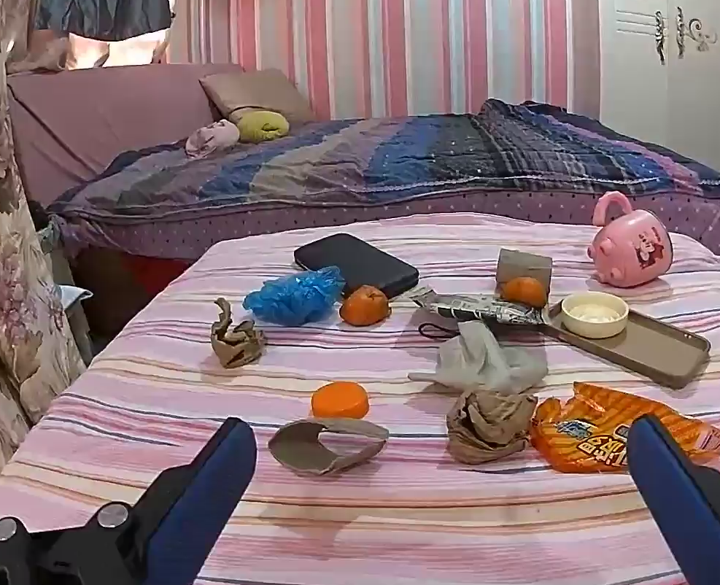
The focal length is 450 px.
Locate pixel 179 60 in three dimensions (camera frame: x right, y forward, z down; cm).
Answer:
(-112.5, 227.2, -134.2)

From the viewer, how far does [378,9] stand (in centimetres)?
253.3

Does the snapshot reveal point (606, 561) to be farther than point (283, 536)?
No

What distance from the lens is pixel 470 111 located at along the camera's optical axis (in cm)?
270.1

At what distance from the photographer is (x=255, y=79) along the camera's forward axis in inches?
103.11

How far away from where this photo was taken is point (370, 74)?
274.0cm

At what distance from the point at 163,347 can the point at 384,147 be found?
1016 millimetres

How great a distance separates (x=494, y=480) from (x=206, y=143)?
1831mm

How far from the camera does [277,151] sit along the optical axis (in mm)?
1438

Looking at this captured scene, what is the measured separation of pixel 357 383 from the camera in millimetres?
334

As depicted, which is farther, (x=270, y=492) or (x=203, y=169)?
(x=203, y=169)

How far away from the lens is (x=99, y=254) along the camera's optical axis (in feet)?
4.225

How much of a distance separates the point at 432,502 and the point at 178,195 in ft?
3.896

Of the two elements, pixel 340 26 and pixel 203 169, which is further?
pixel 340 26

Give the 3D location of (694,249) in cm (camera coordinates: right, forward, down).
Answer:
(43.0, 46.7, -5.9)

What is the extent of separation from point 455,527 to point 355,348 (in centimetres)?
19.5

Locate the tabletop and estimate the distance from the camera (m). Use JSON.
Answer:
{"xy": [439, 562], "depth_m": 0.188}

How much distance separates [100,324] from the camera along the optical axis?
1443 millimetres

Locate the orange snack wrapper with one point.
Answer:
(621, 430)
